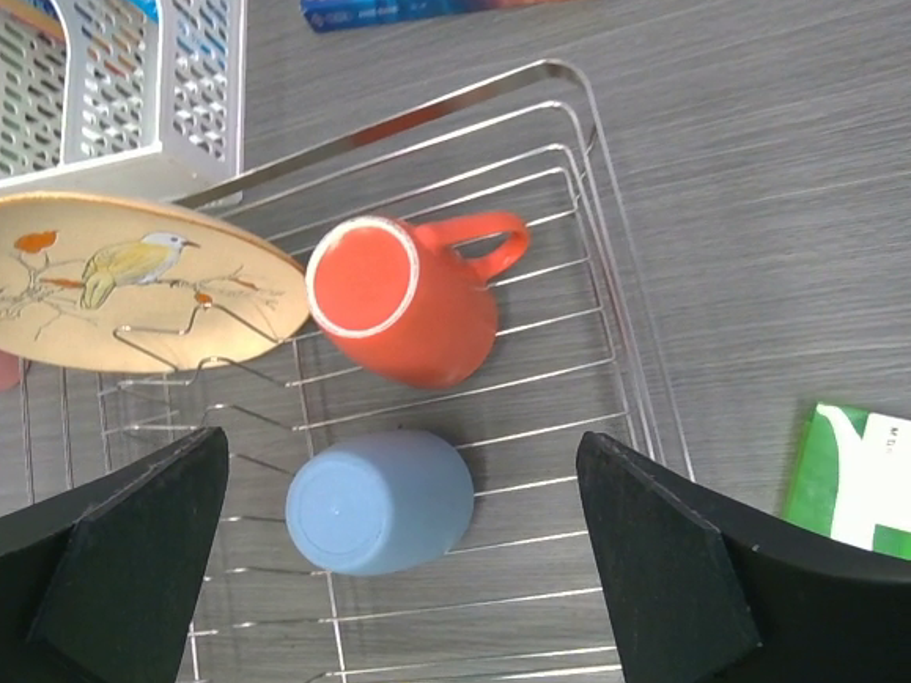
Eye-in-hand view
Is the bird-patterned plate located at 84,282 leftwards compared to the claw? Yes
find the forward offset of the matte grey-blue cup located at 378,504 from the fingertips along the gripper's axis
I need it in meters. 0.041
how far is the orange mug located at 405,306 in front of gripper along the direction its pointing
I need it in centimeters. 11.2
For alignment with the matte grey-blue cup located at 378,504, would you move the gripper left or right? left
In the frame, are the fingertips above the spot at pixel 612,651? Yes
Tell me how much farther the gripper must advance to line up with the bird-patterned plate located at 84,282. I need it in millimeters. 174
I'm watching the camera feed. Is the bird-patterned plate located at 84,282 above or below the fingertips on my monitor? Above
